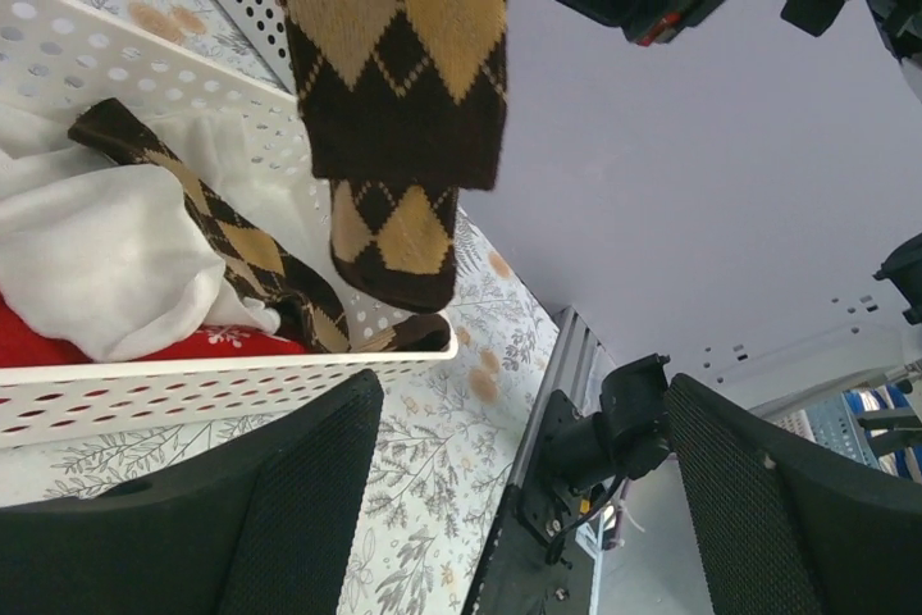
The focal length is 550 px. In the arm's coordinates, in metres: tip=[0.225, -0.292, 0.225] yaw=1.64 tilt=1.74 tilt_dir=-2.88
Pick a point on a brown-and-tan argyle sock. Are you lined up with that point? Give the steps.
Brown-and-tan argyle sock: at (397, 60)
Going straight down, the gripper lands: below the image
Offset right in the image ≈ -0.077 m
Offset up in the image ≈ 0.089 m
Image right, in the arm's axes = (cos(yaw), sin(yaw)) = (cos(1.64), sin(1.64)) = (-0.069, 0.998)
Image up, in the arm's axes = (-sin(yaw), cos(yaw)) = (-0.998, -0.069)
Move = offset right × image right + offset up × image up = -0.077 × (-0.069, 0.998) + 0.089 × (-0.998, -0.069) = (-0.084, -0.083) m
Goal = tip + move = (0.225, -0.292) + (-0.084, -0.083) = (0.141, -0.375) m
Distance to move = √((-0.084)² + (-0.083)²) = 0.118 m
Lined up (within 0.02 m)? 0.118 ≥ 0.02, so no
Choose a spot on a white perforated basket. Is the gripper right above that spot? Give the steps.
White perforated basket: at (73, 58)
Going straight down, the gripper lands: below the image
Offset right in the image ≈ -0.192 m
Offset up in the image ≈ 0.203 m
Image right, in the arm's axes = (cos(yaw), sin(yaw)) = (cos(1.64), sin(1.64)) = (-0.069, 0.998)
Image up, in the arm's axes = (-sin(yaw), cos(yaw)) = (-0.998, -0.069)
Move = offset right × image right + offset up × image up = -0.192 × (-0.069, 0.998) + 0.203 × (-0.998, -0.069) = (-0.189, -0.206) m
Goal = tip + move = (0.225, -0.292) + (-0.189, -0.206) = (0.036, -0.498) m
Distance to move = √((-0.189)² + (-0.206)²) = 0.280 m
Lined up (within 0.02 m)? 0.280 ≥ 0.02, so no
